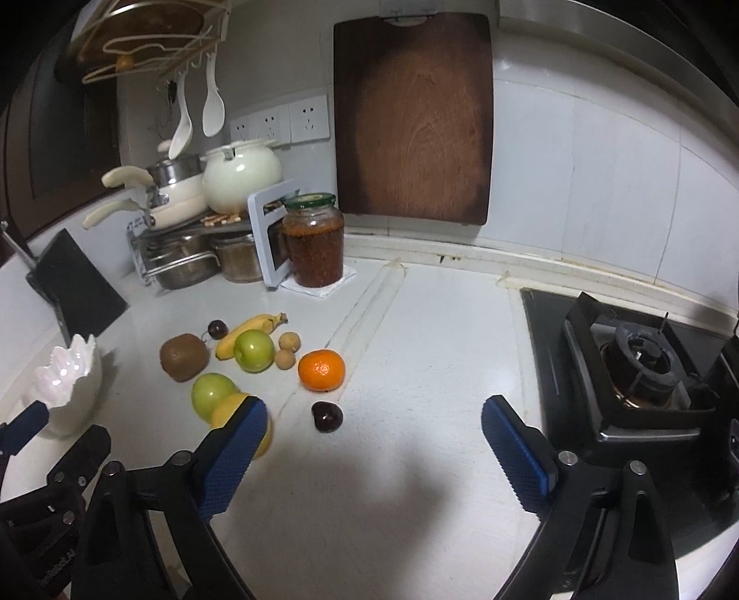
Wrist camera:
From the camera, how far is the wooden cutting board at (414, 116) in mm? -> Approx. 370 mm
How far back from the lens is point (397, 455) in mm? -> Approx. 223 mm
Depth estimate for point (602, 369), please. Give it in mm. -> Approx. 219 mm
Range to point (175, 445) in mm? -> Approx. 218 mm
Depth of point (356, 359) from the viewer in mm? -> Approx. 325 mm
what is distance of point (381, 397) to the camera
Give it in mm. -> Approx. 279 mm
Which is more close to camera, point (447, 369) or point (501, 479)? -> Point (501, 479)
